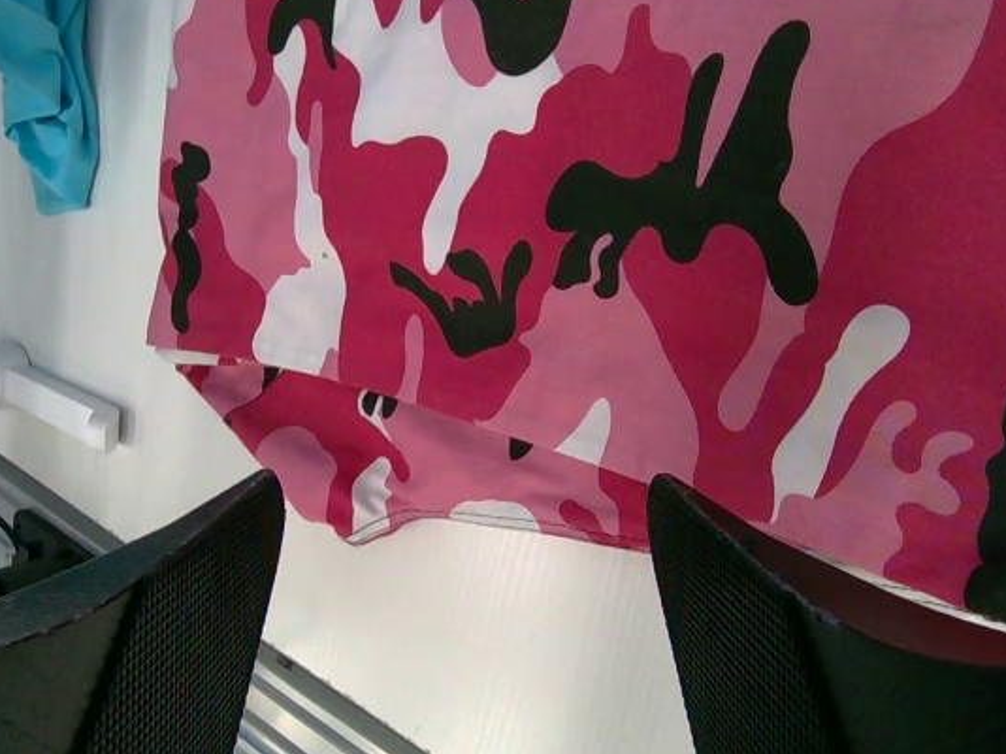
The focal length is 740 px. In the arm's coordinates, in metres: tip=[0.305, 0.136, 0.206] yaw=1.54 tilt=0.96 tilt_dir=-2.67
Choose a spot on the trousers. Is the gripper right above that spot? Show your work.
Trousers: pixel (624, 225)
Where the gripper would land: (708, 419)
Error right in the image ~ -0.033 m
Error up in the image ~ 0.075 m
Image right, in the arm's axes = (cos(yaw), sin(yaw)) = (cos(1.54), sin(1.54)) = (0.031, 1.000)
Image up, in the arm's axes = (-sin(yaw), cos(yaw)) = (-1.000, 0.031)
Move = error right * image right + error up * image up = -0.033 * (0.031, 1.000) + 0.075 * (-1.000, 0.031) = (-0.076, -0.031) m
New position = tip + move = (0.305, 0.136) + (-0.076, -0.031) = (0.229, 0.105) m
Length of the move = sqrt((-0.076)**2 + (-0.031)**2) = 0.082 m
Lined up (within 0.02 m)? 0.082 >= 0.02, so no
